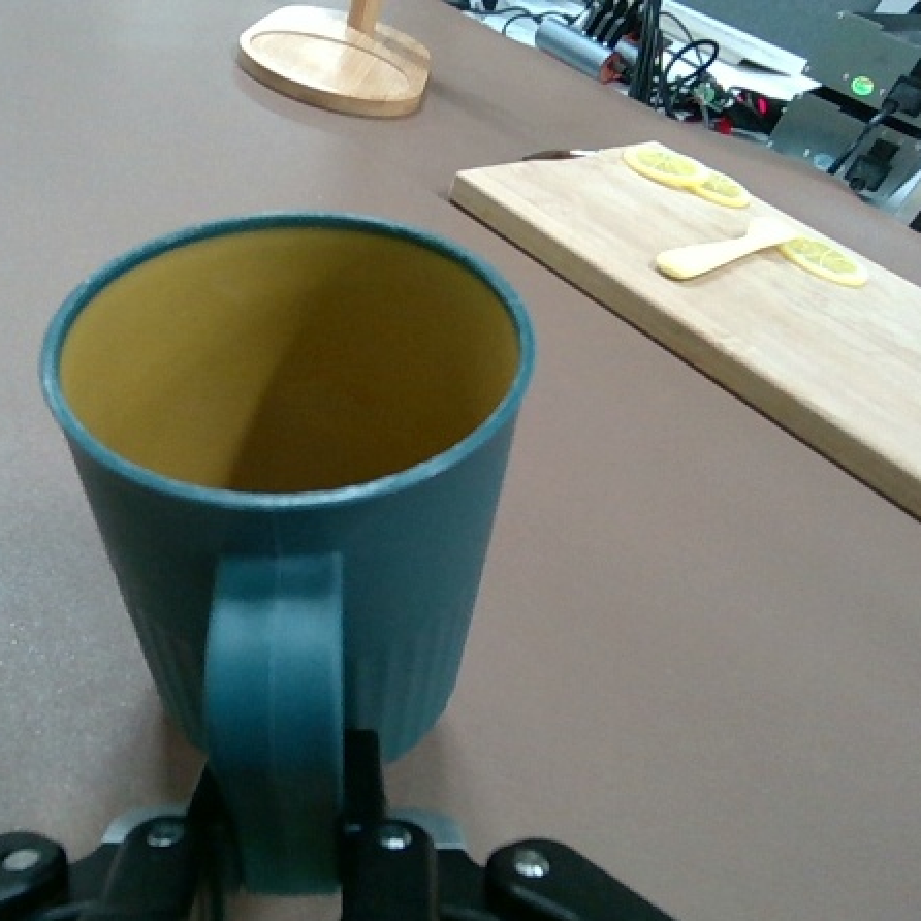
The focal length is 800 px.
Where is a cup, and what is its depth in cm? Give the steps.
Location: (283, 391)
Edges: (234, 219), (429, 730)
Size in the image = √((429 − 234)² + (730 − 219)²) = 547 px
Actual size ≈ 11.0 cm
Distance from the camera = focal length × actual size / size in the image = 800 × 11.0 / 547 = 16.1 cm
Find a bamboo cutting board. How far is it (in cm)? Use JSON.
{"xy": [880, 372], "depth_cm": 41.0}
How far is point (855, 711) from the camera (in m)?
0.258
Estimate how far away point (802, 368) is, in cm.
39.0
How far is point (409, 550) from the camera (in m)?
0.118
